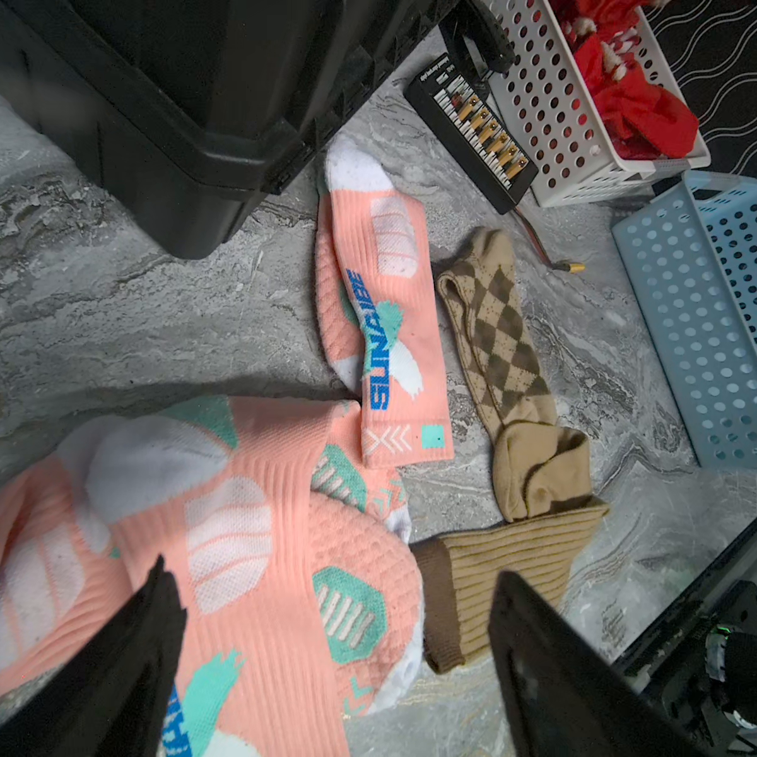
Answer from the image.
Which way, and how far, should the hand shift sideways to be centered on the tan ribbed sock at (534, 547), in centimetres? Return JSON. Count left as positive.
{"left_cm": -14.2}
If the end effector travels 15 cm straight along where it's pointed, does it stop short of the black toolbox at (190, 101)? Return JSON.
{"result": false}
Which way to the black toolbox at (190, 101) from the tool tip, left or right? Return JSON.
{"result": "left"}
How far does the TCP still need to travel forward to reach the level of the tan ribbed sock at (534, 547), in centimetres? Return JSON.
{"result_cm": 15.3}
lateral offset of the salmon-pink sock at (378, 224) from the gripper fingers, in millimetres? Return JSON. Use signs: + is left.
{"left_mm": -29}
